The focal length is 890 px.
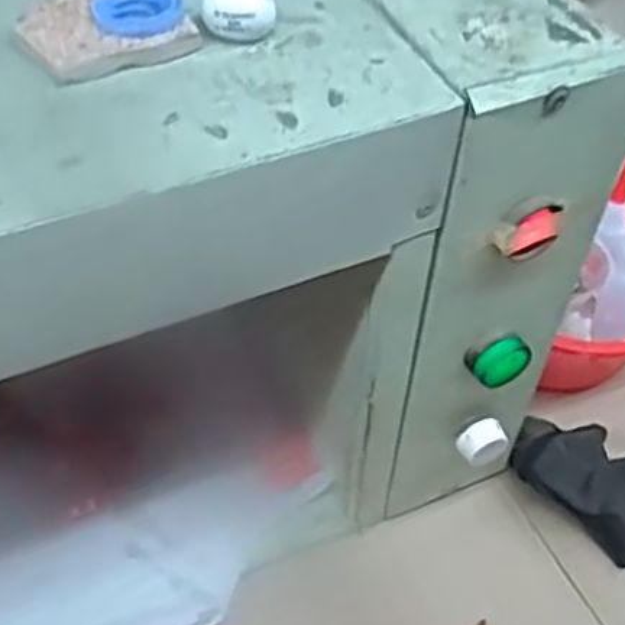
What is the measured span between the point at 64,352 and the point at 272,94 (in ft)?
0.365

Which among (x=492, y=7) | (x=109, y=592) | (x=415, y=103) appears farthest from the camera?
(x=109, y=592)

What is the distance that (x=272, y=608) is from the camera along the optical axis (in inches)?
18.81

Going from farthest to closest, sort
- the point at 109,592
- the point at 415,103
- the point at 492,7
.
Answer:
the point at 109,592 > the point at 492,7 > the point at 415,103

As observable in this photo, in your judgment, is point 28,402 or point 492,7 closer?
point 492,7

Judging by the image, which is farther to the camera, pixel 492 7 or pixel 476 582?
pixel 476 582

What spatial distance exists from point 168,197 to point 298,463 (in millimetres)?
258

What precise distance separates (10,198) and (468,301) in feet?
0.662

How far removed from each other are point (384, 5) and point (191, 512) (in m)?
0.288

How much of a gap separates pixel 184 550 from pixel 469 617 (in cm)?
16.3

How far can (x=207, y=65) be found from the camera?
0.315 m

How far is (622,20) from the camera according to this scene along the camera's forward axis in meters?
0.888

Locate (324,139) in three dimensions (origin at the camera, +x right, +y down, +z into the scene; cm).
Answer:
(0.4, -5.6, 29.6)

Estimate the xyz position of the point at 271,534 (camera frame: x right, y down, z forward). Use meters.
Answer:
(-0.023, 0.126, 0.494)

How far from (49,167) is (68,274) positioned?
33 mm

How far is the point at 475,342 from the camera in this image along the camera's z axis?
41.8 centimetres

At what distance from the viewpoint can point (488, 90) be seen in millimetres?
320

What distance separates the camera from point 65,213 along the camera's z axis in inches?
10.54

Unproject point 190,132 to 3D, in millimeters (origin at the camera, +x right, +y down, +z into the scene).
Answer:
(-40, -58, 291)

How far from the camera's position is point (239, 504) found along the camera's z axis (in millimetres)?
498

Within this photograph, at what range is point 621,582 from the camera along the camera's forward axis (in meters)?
0.499

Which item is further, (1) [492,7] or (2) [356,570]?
(2) [356,570]

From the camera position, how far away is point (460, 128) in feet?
1.044
